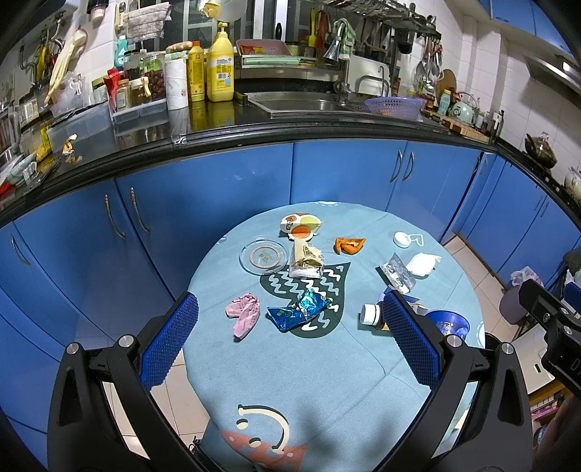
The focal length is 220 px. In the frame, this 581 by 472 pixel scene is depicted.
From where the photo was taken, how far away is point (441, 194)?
849mm

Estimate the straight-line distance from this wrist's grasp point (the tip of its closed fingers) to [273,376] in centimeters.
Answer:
18.7

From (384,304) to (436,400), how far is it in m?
0.068

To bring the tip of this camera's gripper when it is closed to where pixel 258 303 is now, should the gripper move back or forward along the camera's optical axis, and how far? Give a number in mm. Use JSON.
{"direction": "forward", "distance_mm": 183}

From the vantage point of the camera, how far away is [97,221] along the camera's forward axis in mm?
343

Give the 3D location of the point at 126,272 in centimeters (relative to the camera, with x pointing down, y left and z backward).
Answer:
(9.7, 41.7, -45.8)

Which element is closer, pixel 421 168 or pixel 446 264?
pixel 446 264

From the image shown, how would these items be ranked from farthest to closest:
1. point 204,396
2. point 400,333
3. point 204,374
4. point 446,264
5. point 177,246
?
1. point 177,246
2. point 446,264
3. point 204,374
4. point 204,396
5. point 400,333

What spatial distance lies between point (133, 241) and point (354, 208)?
1.732 feet

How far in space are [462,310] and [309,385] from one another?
31.1cm

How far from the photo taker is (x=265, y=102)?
73.9 cm

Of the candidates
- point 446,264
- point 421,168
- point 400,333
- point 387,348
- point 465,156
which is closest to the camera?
point 400,333

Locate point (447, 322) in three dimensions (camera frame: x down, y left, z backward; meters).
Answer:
(0.117, -0.208, -0.226)

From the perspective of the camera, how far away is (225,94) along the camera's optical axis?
1.943 ft

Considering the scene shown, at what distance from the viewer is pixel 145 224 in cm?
40.7

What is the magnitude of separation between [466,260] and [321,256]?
146.2 centimetres

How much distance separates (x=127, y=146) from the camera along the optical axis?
0.327 metres

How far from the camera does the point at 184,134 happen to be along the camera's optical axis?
1.134ft

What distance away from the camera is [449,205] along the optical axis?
0.982 meters

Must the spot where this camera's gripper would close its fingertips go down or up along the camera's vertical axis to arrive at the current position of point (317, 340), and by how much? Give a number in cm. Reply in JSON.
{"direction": "down", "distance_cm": 11.3}

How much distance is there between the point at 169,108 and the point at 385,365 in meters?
0.842

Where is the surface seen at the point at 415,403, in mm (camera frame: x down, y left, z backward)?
(231, -171, -204)

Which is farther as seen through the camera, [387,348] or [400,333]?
[387,348]

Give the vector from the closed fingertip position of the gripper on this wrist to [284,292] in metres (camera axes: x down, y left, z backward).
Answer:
(0.057, 0.008, -0.216)

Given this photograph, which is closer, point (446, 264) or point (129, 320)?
point (446, 264)

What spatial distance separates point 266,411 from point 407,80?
59.40 inches

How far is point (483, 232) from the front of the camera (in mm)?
1159
